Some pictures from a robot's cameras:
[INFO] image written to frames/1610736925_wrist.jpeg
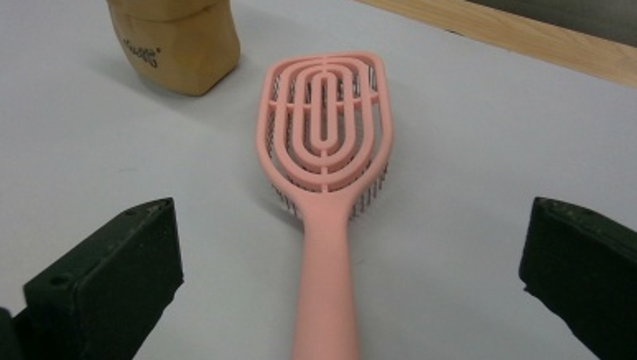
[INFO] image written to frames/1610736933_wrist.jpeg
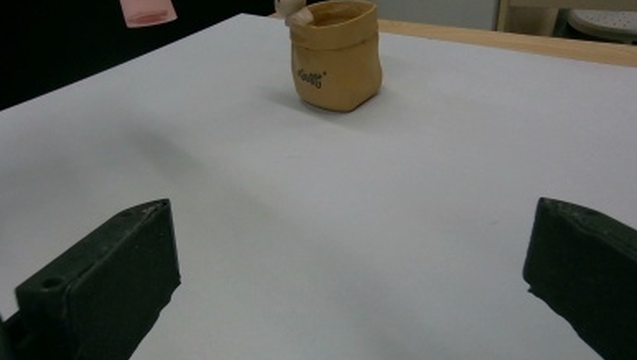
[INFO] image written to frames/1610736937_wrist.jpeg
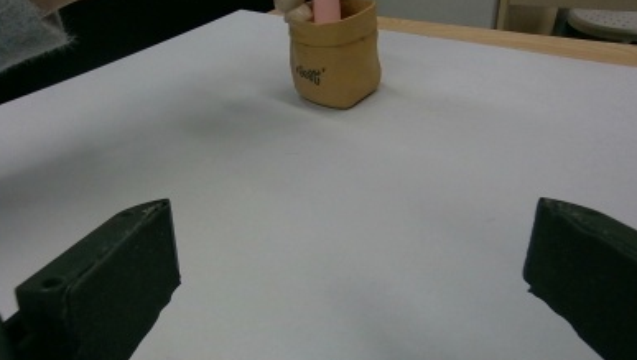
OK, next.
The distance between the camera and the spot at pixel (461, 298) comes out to 16.7 cm.
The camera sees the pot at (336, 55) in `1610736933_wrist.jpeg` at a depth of 29.2 cm.
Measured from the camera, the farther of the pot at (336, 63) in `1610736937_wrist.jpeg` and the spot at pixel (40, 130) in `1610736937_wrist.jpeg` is the spot at pixel (40, 130) in `1610736937_wrist.jpeg`.
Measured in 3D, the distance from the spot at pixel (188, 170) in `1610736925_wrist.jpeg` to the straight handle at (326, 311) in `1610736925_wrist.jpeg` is 12.8 cm.
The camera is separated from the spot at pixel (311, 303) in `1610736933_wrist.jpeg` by 18.0 cm.
